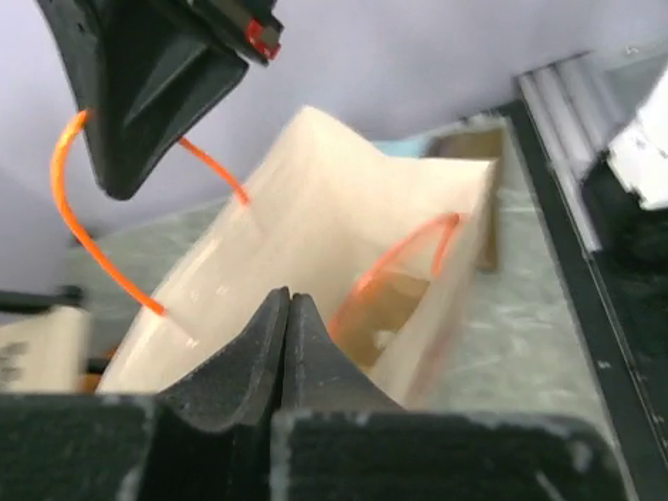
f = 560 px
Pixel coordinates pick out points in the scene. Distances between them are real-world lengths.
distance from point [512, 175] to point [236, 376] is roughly 631 mm
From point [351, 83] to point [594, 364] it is 433 mm.
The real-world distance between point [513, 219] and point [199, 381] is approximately 599 mm.
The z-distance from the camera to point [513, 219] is 639 mm.
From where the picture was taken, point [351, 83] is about 714 mm away.
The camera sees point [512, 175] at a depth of 667 mm.
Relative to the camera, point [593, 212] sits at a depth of 493 mm.
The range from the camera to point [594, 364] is 537 mm.
